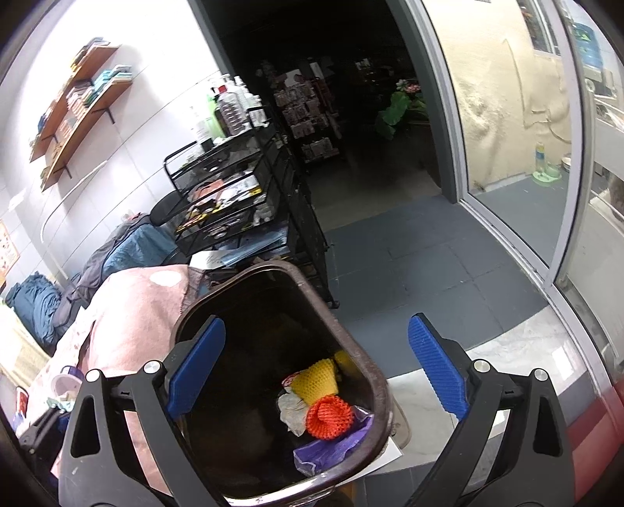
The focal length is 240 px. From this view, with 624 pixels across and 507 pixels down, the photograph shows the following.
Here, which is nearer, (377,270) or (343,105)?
(377,270)

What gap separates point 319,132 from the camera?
2.854 metres

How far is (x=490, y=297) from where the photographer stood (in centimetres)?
79.0

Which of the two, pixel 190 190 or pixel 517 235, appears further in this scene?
pixel 517 235

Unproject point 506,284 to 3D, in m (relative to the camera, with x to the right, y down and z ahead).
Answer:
(0.811, 0.138, 0.783)

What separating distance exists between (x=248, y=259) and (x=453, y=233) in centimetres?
105.6

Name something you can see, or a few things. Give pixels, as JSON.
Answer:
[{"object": "yellow net", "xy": [314, 381]}, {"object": "orange net", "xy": [330, 417]}]

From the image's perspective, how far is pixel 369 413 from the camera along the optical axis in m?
0.327

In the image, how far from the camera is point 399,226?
1390 mm

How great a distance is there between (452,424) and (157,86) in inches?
74.05

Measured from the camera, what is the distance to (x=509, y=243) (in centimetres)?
89.9

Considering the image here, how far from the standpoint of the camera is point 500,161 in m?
1.087

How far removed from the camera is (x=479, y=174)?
1.141 m

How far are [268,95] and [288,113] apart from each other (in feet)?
1.215

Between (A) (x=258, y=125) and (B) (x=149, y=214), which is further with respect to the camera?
(B) (x=149, y=214)

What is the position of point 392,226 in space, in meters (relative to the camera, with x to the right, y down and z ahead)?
(0.462, -0.159, 1.423)

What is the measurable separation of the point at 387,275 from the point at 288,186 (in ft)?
2.093

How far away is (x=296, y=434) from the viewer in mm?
344
